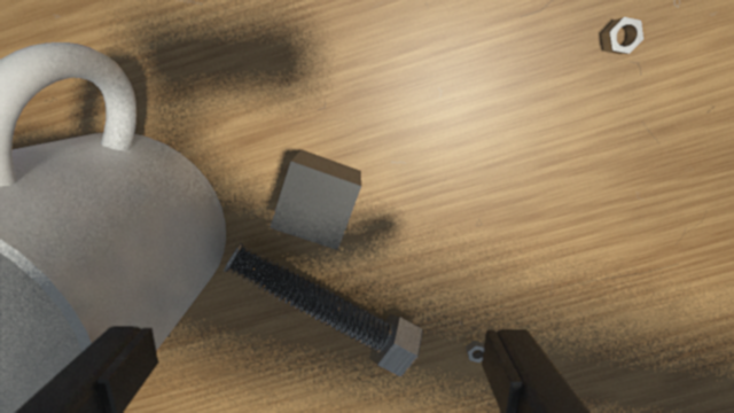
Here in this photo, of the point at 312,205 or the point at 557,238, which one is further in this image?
the point at 557,238

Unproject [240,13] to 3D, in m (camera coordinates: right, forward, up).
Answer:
(-0.053, 0.163, 0.081)

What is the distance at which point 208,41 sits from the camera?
0.546 feet

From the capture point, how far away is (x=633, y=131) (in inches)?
7.17

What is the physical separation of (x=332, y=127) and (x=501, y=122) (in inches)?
3.07

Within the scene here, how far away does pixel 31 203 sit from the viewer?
0.331 ft

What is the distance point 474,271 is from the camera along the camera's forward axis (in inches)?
7.96

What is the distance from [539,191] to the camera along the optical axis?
19.0 centimetres

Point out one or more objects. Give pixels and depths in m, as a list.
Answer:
- cube (317, 199): 0.158 m
- mug (92, 225): 0.110 m
- bolt (342, 314): 0.189 m
- nut (473, 348): 0.211 m

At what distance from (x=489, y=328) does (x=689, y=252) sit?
0.11m

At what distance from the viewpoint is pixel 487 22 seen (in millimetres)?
167

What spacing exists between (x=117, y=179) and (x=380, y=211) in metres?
0.11

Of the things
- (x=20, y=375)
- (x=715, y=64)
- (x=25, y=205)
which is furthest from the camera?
(x=715, y=64)

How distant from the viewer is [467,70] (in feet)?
0.56

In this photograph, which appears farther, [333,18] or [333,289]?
[333,289]

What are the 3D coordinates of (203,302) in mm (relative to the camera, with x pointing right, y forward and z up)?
(-86, 204, -50)

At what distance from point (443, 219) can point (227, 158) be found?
0.11 metres

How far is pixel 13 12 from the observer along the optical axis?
16.1 centimetres
